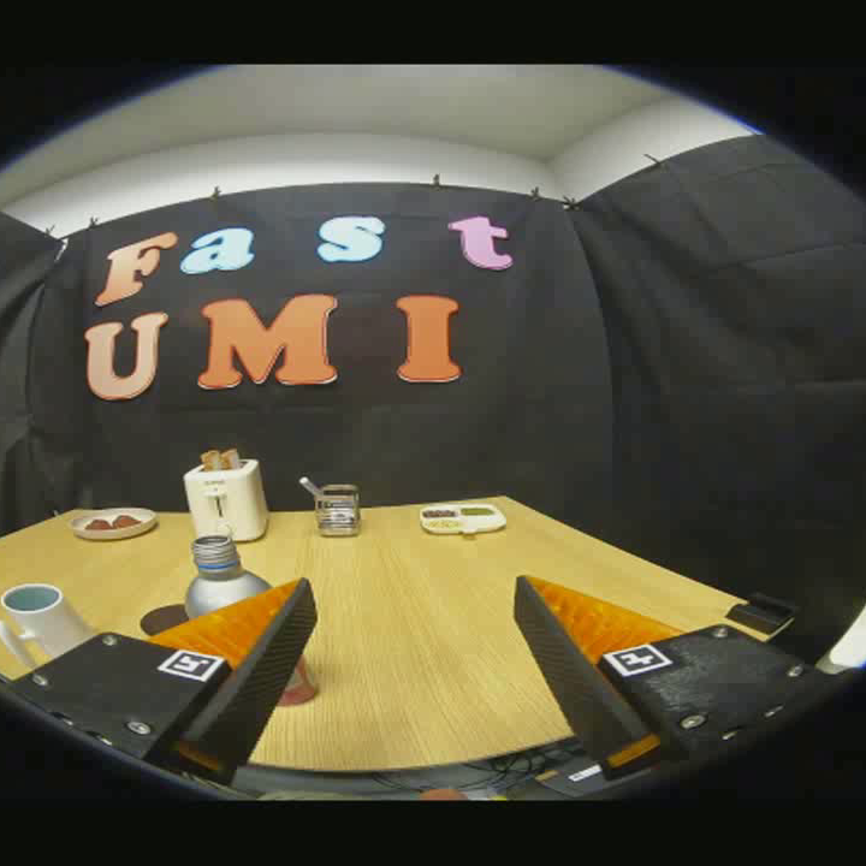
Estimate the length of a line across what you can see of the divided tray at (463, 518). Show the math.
Actual size ~ 16.5 cm
Edge pixels: (419, 518), (505, 518)
Size in the image = 505 - 419 = 86 px
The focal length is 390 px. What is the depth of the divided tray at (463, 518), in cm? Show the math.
Depth = focal length * actual size / size in the image = 390 * 16.5 / 86 = 74.8 cm
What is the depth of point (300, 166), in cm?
103.5
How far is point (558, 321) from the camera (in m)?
0.98
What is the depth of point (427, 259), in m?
0.96
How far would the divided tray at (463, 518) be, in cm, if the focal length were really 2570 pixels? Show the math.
Depth = focal length * actual size / size in the image = 2570 * 16.5 / 86 = 493.1 cm
